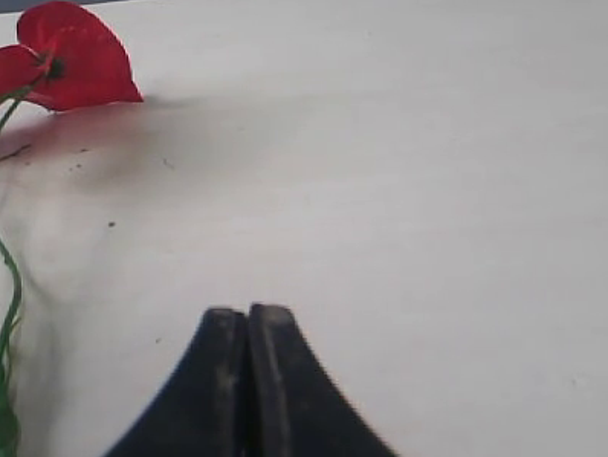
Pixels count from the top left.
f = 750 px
Looking through the camera, the spot at (109, 317) is about 38.5 centimetres away.
The spot at (31, 428) lies at a distance from the spot at (394, 272) of about 19.1 centimetres.
Along the camera's viewing axis, the spot at (106, 263) is 41.6 centimetres out.
The z-distance from the camera to the spot at (394, 272) is 40.1 centimetres.
